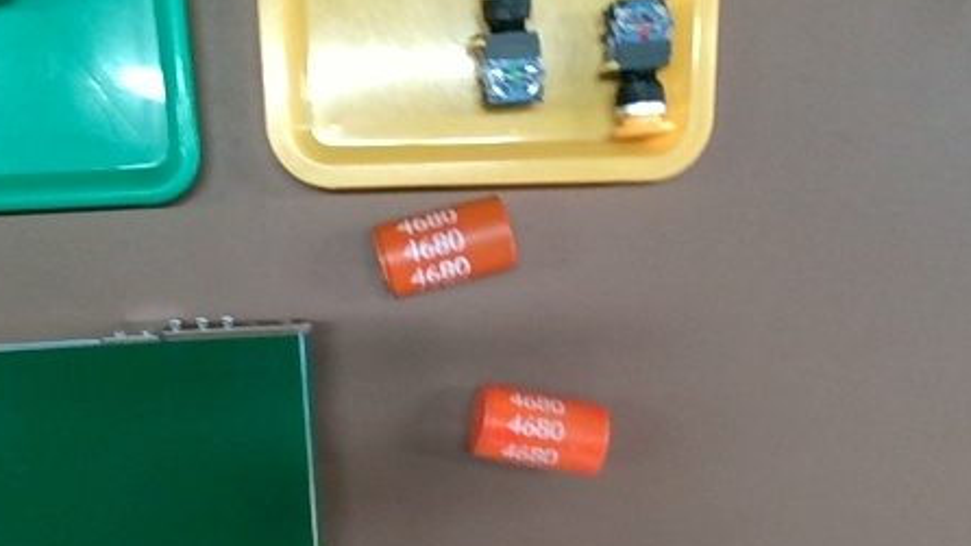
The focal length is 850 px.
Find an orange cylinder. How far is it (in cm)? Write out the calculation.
Location: (453, 244)
Endpoints: (379, 263), (510, 230)
Size in pixels = √((510 − 379)² + (263 − 230)²) = 135 px
Actual size ≈ 8.0 cm
Depth = focal length × actual size ÷ size in pixels = 850 × 8.0 ÷ 135 = 50.4 cm
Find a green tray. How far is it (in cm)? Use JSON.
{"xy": [125, 464], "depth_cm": 47.9}
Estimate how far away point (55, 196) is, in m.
0.489
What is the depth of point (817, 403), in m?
0.578
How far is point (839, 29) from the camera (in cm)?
52.5
